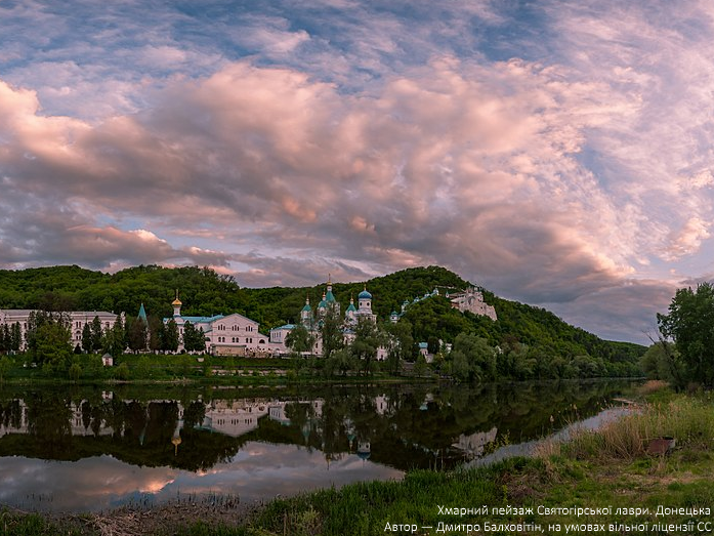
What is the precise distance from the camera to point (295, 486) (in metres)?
17.1

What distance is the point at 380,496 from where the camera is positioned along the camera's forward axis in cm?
1289

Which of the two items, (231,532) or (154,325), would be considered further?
(154,325)

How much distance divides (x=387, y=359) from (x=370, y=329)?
21.7ft

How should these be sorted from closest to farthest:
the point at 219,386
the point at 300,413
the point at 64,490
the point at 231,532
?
the point at 231,532
the point at 64,490
the point at 300,413
the point at 219,386

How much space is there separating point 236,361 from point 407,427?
47705mm

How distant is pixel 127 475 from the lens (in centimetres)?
1849

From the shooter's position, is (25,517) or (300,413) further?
(300,413)

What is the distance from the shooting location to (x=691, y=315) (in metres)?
42.1

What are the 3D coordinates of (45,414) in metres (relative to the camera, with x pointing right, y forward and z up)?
(-18.63, 35.18, -8.78)

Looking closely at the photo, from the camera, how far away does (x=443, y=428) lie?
30929mm

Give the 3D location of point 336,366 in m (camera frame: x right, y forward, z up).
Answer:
(-2.40, 68.63, -11.58)

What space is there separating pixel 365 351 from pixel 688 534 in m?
61.1

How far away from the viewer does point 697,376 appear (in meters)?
43.8

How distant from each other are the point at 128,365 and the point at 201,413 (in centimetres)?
3325

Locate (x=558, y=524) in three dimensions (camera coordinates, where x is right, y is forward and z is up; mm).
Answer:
(3581, 10333, -4548)

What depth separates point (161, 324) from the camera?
80212 mm

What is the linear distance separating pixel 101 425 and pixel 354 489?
70.3 ft

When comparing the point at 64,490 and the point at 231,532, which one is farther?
the point at 64,490

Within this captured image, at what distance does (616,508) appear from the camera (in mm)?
11083

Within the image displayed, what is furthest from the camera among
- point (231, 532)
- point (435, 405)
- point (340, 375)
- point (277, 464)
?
point (340, 375)

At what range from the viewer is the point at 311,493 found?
45.0 ft

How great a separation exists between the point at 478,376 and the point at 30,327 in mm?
58453
